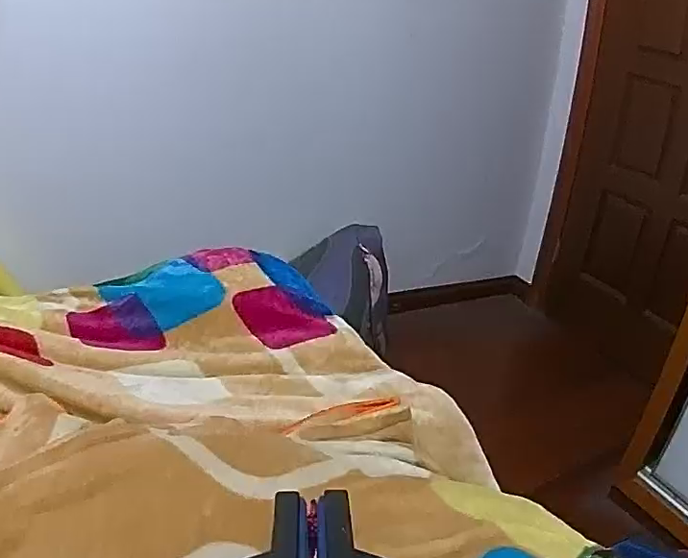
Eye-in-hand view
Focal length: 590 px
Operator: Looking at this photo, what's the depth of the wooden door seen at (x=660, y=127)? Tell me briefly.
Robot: 1.73 m or so.
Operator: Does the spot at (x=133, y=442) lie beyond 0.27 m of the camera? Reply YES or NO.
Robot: YES.
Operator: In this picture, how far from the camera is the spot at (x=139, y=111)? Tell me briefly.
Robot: Looks like 1.34 m.
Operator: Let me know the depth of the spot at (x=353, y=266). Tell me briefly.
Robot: Roughly 1.56 m from the viewpoint.
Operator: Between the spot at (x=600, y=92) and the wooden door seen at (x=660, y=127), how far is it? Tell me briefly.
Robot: Around 0.28 m, point to point.
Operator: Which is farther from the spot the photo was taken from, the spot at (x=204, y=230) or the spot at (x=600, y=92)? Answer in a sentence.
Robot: The spot at (x=600, y=92) is the farther one.
